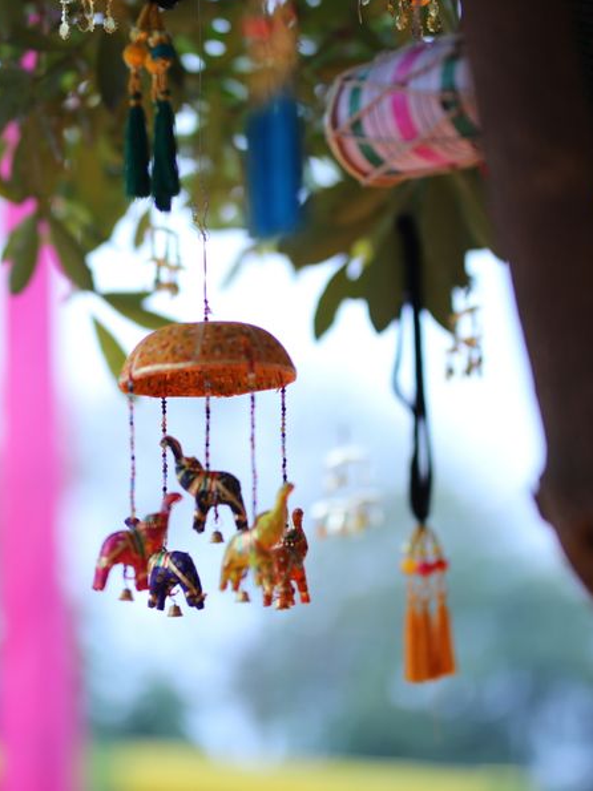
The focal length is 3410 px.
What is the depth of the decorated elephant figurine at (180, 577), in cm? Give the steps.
Edges: (176, 550), (176, 616)
Real size ≈ 5.3 cm
Apparent size = 616 - 550 = 66 px
Distance from the camera = focal length × real size / apparent size = 3410 × 5.3 / 66 = 273.8 cm
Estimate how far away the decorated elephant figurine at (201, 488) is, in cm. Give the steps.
Edges: (166, 435), (202, 532)
Real size ≈ 8.5 cm
Apparent size = √((202 - 166)² + (532 - 435)²) = 103 px
Distance from the camera = focal length × real size / apparent size = 3410 × 8.5 / 103 = 281.4 cm
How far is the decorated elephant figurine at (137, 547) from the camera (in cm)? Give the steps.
Edges: (175, 492), (136, 589)
Real size ≈ 8.5 cm
Apparent size = √((175 - 136)² + (589 - 492)²) = 105 px
Distance from the camera = focal length × real size / apparent size = 3410 × 8.5 / 105 = 276.0 cm
